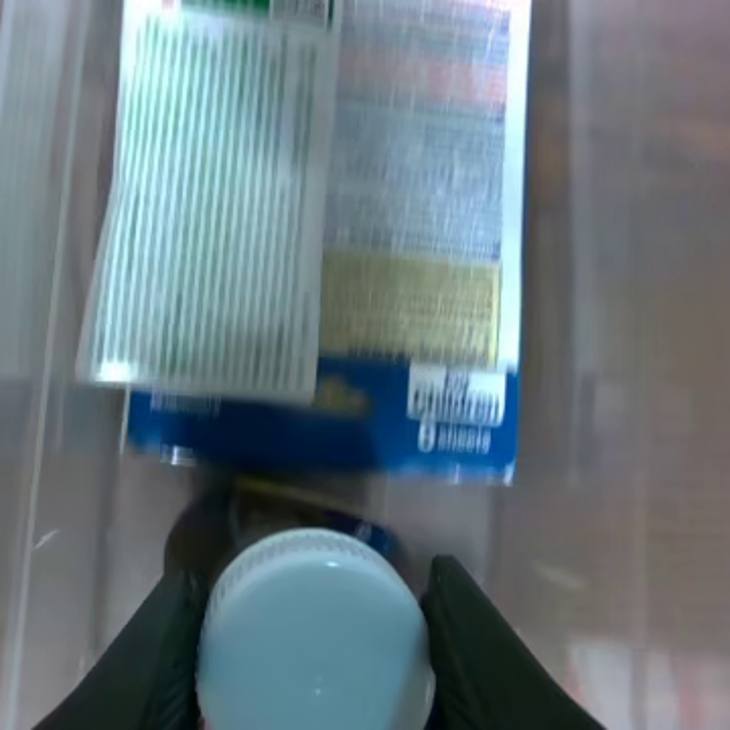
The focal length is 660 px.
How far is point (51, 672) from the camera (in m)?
0.181
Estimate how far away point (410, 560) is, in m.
0.191
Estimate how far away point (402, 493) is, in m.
0.193
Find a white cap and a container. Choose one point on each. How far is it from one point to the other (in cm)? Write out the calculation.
White cap: at (315, 645), depth ≈ 7.5 cm
Container: at (629, 554), depth ≈ 20.2 cm
Difference in the image plane ≈ 10.5 cm
Depth difference = 20.2 − 7.5 = 12.7 cm
Straight-line distance = √(difference in the image plane² + depth difference²) = √(10.5² + 12.7²) = 16.5 cm
